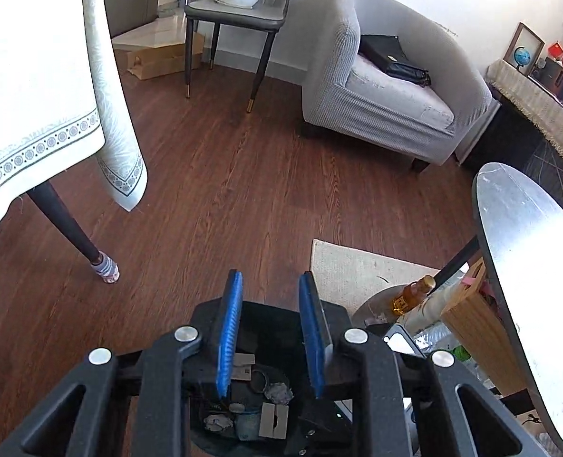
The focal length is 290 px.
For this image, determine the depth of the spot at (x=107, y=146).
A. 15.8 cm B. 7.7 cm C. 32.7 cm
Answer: C.
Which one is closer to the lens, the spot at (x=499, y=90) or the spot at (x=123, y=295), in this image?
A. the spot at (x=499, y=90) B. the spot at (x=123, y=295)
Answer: B.
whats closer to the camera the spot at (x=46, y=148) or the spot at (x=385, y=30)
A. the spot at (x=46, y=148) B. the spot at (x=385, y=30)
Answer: A.
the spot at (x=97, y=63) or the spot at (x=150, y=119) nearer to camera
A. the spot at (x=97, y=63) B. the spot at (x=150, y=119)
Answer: A.
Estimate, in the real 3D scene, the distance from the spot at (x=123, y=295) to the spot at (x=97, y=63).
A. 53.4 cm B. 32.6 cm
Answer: A.
